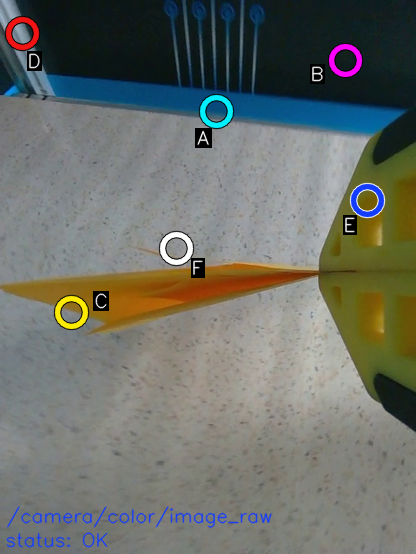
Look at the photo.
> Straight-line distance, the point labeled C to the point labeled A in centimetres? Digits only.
34.4
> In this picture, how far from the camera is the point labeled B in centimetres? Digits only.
42.9
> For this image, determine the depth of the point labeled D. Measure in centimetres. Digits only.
50.6
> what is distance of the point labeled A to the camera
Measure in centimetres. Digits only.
47.7
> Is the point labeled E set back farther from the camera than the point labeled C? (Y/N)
N.
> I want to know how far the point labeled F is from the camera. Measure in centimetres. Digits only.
33.2
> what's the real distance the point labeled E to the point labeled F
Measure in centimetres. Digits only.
27.1
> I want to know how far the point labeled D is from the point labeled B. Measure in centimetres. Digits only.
47.2
